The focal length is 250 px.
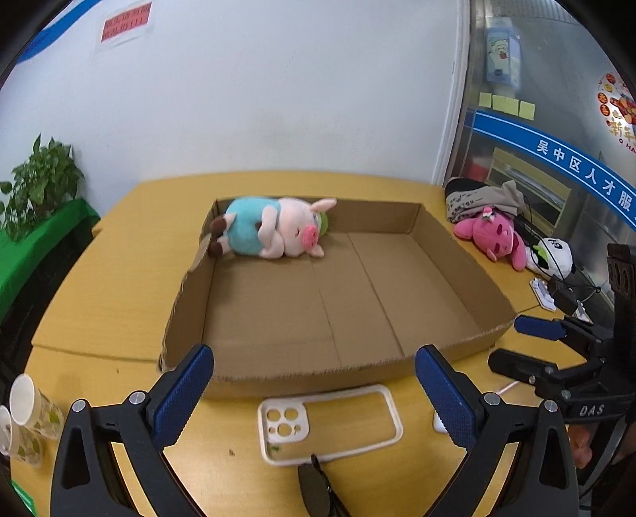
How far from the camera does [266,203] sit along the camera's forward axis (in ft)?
1.284

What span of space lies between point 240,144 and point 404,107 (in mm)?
686

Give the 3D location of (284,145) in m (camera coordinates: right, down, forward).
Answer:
(-0.109, -0.498, 0.847)

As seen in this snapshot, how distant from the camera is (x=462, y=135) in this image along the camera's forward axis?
0.865 m

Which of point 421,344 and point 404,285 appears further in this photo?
point 404,285

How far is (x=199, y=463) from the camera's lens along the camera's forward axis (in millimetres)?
174

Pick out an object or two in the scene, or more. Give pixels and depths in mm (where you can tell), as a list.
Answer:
- table (119,286): 344 mm
- pig plush (274,233): 392 mm
- white phone case (327,423): 229 mm
- panda toy (554,256)
- cardboard box (456,254): 411 mm

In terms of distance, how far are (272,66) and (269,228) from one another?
718mm

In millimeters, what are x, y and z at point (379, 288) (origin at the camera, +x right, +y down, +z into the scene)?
(112, 22, 405)

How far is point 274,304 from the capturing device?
355 millimetres

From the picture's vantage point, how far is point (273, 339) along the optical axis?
0.306 m

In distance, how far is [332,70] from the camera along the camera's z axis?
67.3 centimetres

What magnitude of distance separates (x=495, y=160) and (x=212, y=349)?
1206 mm

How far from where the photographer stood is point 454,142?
0.916 meters

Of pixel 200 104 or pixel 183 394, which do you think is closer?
pixel 183 394

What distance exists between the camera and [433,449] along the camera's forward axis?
0.201 meters

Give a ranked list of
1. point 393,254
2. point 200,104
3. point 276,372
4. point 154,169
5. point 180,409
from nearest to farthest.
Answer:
point 180,409 → point 276,372 → point 393,254 → point 200,104 → point 154,169

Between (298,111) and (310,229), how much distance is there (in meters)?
0.651
